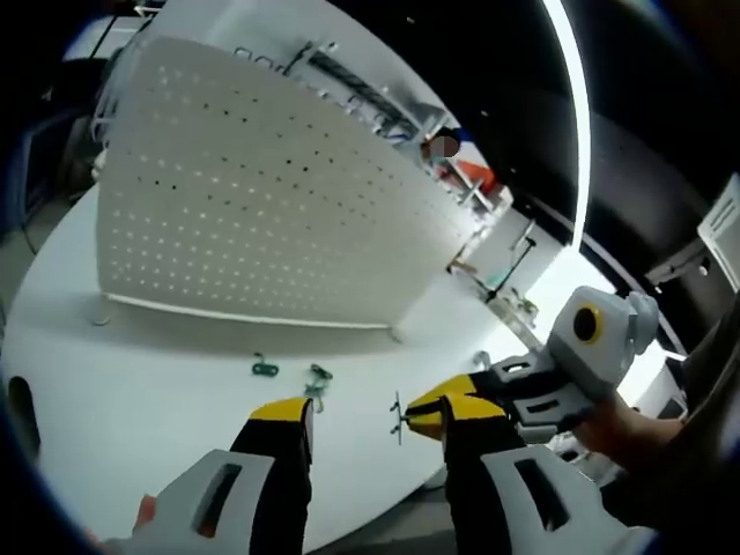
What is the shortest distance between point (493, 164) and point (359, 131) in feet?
15.109

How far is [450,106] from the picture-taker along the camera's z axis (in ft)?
8.929

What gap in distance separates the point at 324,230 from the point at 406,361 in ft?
1.313

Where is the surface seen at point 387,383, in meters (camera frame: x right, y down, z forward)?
(0.030, 0.215, 0.495)

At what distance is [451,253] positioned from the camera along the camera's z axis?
60.5 centimetres

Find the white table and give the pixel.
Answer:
(139,382)

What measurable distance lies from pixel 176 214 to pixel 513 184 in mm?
5194

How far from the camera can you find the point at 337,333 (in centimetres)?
53.8

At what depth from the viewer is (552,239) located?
4468 mm

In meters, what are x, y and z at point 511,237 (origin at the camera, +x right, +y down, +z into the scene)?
(3.013, -0.986, 4.710)

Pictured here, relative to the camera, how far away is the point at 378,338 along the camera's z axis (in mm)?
621

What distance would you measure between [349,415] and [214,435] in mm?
226

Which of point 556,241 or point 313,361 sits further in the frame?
point 556,241

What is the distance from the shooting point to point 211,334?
32.6 cm

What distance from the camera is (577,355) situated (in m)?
0.122

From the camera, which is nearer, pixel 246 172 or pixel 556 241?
pixel 246 172

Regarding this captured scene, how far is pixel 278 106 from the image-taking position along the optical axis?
8.33 inches

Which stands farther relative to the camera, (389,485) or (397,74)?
(397,74)
